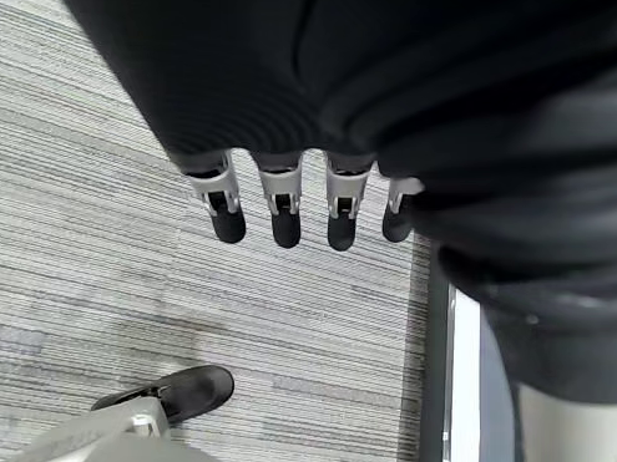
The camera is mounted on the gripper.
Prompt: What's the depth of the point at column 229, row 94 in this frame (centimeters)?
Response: 8

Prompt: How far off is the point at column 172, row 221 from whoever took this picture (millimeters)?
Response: 617

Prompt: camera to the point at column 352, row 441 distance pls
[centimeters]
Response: 61

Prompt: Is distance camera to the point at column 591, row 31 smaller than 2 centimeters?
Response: No.

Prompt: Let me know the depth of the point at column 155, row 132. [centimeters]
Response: 10

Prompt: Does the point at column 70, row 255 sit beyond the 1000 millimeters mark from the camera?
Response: No.

